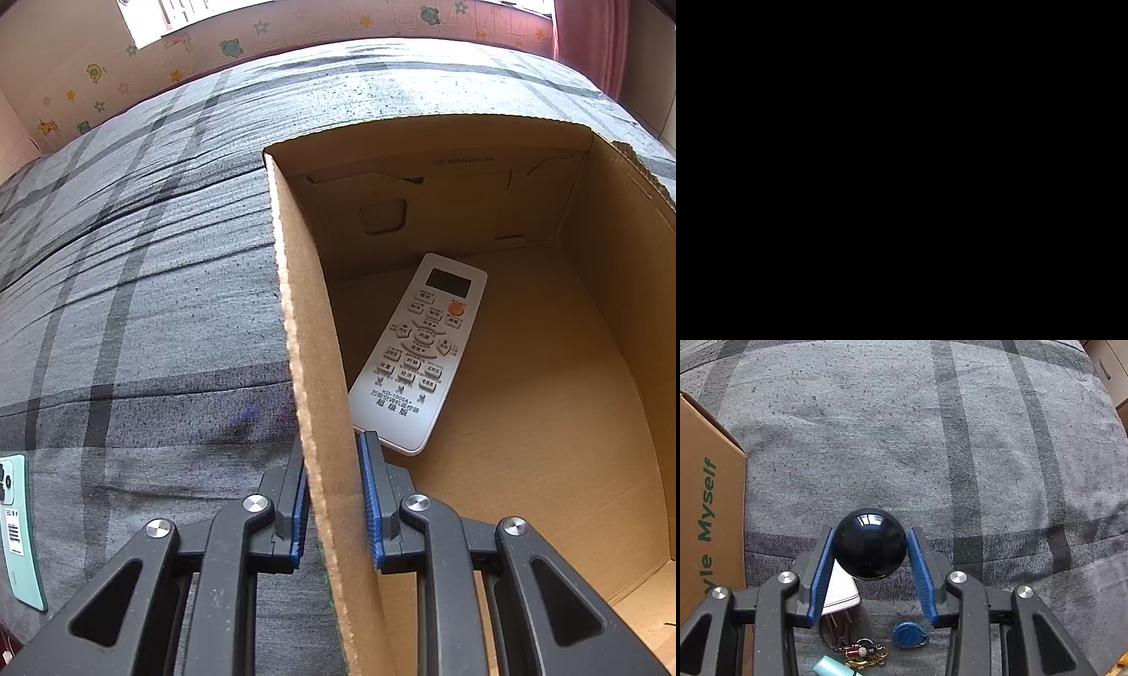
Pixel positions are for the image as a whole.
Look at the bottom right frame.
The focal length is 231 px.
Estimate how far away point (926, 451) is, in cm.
21.4
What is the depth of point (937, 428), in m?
0.219
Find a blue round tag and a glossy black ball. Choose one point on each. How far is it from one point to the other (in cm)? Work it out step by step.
Blue round tag: at (909, 634), depth: about 16.0 cm
Glossy black ball: at (870, 544), depth: about 10.1 cm
Gap in the image plane: about 10.9 cm
Depth gap = 16.0 - 10.1 = 5.9 cm
Distance = sqrt(gap in the image plane^2 + depth gap^2) = sqrt(10.9^2 + 5.9^2) = 12.4 cm
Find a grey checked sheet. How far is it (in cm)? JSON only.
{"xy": [895, 402], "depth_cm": 23.0}
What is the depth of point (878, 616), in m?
0.171
